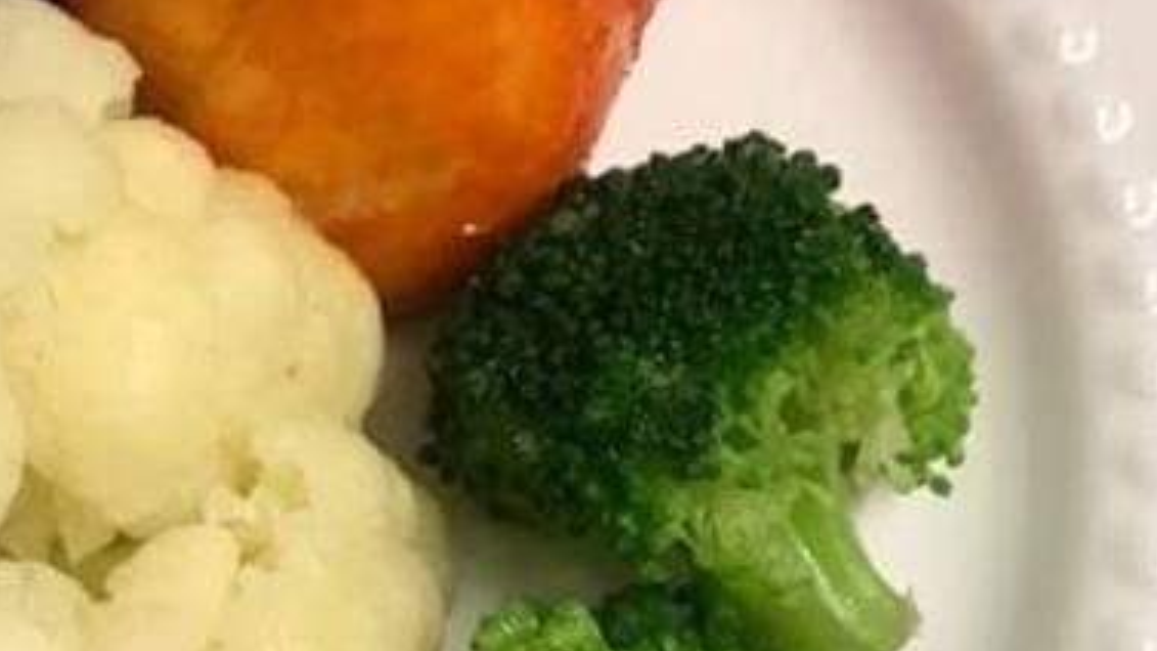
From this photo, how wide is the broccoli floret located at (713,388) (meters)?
0.050 m
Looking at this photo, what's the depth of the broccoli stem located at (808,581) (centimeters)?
43.2 cm
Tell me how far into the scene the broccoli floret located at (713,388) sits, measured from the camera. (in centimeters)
42.8 cm
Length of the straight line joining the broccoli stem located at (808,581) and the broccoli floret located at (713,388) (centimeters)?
2.2 cm
